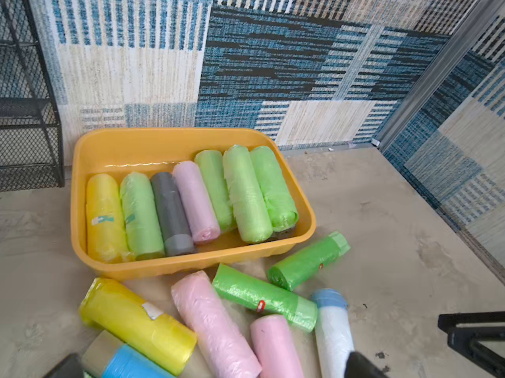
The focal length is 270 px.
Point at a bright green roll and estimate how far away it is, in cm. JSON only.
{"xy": [139, 207], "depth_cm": 38.3}
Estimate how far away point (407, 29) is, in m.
0.510
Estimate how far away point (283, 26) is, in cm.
43.3
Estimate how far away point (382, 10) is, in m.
0.466
